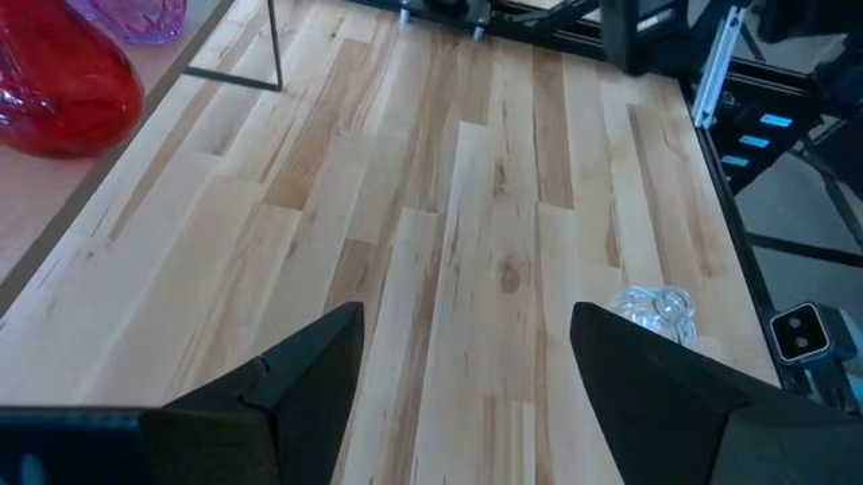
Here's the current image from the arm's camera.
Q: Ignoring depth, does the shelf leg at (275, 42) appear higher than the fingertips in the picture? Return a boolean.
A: True.
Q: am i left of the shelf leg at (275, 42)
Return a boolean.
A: false
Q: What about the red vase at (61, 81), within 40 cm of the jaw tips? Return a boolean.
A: true
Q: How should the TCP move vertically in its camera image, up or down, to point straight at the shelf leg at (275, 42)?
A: It has to go up to point at the shelf leg at (275, 42).
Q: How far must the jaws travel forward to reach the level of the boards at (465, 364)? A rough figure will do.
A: The boards at (465, 364): 20 cm.
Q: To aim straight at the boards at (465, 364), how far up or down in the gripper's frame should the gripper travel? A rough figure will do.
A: Should be 15 cm down.
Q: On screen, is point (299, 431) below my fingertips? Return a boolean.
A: True.
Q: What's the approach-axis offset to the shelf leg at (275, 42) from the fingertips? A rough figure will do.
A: 39 cm.
